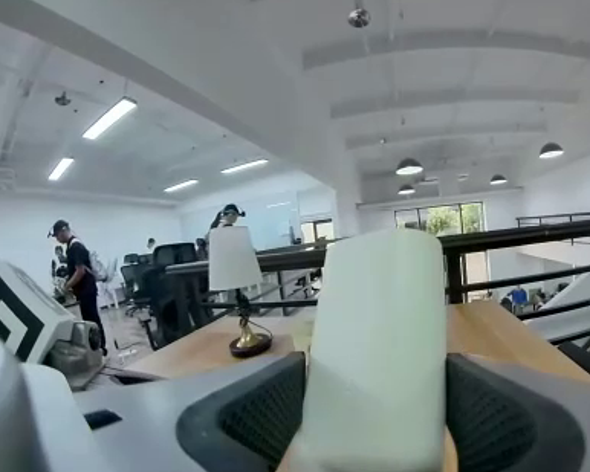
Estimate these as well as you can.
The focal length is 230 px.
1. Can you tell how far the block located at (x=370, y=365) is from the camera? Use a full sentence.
In camera coordinates, the block located at (x=370, y=365) has a depth of 0.07 metres.
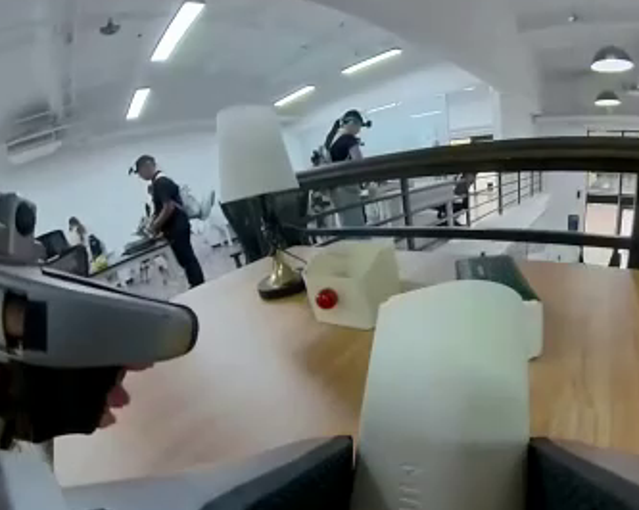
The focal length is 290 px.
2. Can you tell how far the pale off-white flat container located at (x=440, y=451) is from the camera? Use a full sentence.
In camera coordinates, the pale off-white flat container located at (x=440, y=451) has a depth of 0.08 metres.
